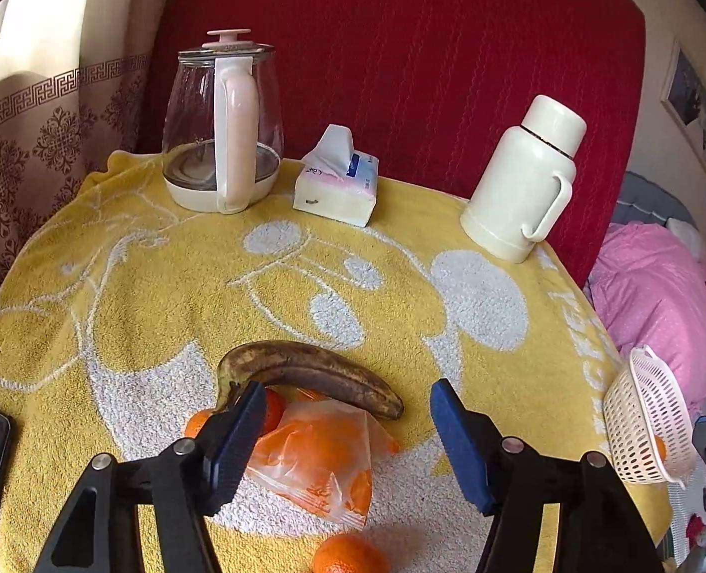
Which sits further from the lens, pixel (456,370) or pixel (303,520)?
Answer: pixel (456,370)
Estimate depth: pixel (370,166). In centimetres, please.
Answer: 38.7 cm
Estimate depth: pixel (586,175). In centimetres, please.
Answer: 84.4 cm
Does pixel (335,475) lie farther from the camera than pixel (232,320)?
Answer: no
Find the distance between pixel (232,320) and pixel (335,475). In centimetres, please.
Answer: 14.8 cm
